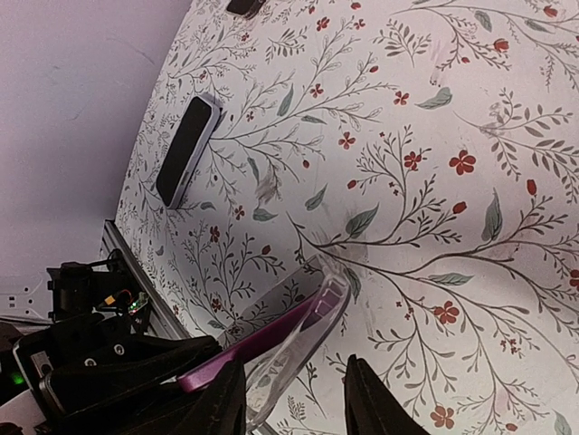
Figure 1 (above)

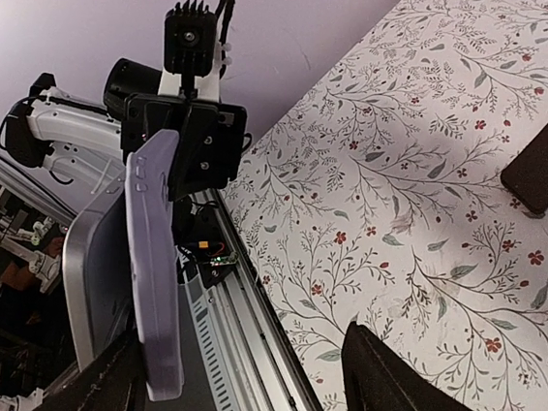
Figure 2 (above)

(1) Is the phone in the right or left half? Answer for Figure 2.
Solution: right
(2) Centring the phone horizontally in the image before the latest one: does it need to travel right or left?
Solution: right
